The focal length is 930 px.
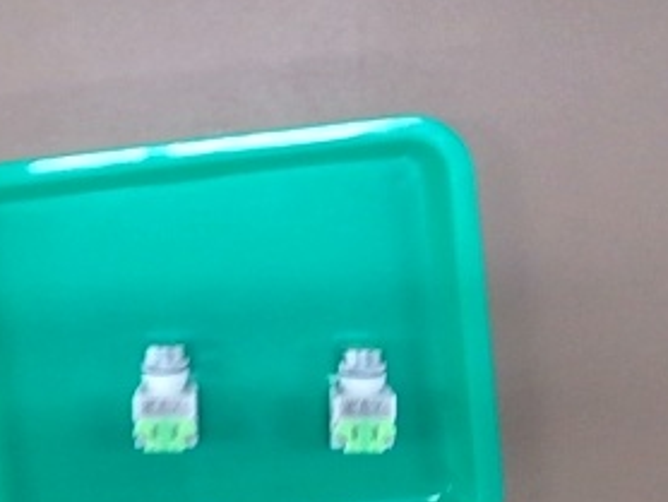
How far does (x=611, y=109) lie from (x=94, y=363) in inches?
13.81

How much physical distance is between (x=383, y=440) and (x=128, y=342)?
165 millimetres

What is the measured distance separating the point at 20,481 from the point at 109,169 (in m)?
0.208

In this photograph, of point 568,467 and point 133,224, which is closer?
point 133,224

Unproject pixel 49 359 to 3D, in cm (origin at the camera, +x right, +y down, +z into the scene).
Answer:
(-17.8, 6.8, 56.4)

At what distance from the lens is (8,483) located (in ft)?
1.866

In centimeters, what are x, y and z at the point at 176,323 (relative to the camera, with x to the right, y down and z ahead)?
(-9.8, 4.5, 57.1)

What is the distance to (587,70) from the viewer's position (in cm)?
58.2

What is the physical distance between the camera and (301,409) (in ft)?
1.923

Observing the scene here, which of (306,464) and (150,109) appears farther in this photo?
(306,464)

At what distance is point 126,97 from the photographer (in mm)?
552

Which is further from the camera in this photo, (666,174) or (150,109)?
(666,174)

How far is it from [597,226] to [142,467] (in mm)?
317

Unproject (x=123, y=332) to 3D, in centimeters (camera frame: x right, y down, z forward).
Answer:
(-13.1, 5.1, 56.8)

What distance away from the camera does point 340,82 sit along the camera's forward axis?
56.6 cm

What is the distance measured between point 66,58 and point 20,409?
0.722 feet

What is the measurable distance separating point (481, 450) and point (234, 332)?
164 mm

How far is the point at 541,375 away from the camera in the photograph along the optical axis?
0.599 metres

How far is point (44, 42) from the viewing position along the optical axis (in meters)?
0.543

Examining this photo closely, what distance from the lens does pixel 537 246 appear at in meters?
0.590

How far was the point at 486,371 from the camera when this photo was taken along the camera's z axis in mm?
571
